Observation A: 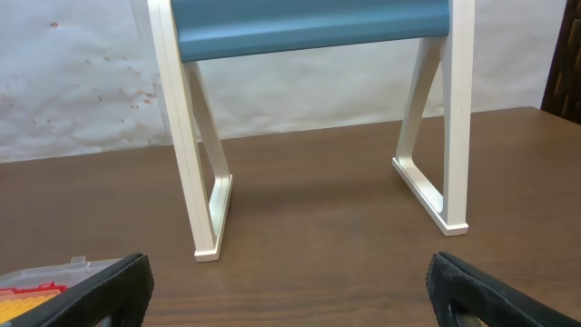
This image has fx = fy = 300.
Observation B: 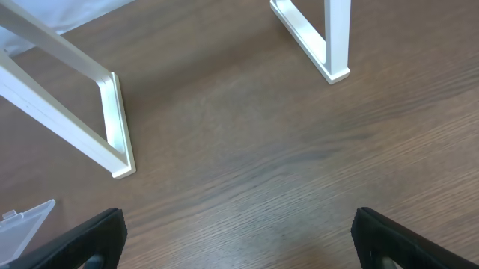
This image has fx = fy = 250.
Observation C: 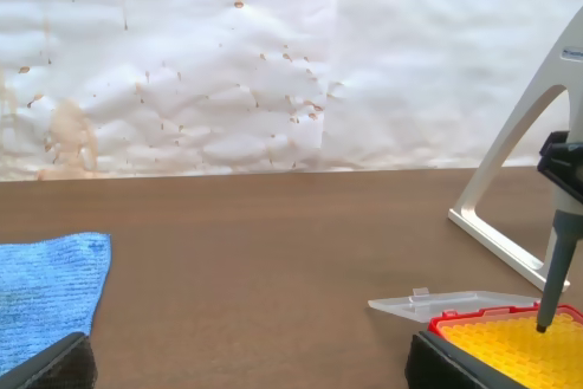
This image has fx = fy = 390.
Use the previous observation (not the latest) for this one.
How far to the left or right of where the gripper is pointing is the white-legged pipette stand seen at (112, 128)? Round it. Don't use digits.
Left: seven inches.

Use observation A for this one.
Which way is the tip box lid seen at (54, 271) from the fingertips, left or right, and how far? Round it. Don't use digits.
Left: eleven inches.

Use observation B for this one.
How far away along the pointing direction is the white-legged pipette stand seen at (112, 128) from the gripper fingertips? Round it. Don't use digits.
Eight inches.

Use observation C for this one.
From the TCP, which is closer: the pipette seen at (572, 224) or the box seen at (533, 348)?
The pipette.

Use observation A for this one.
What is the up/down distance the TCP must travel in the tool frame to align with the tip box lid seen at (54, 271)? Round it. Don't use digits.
Down: eight inches.

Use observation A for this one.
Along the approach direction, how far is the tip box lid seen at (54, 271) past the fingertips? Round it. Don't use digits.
Six inches.

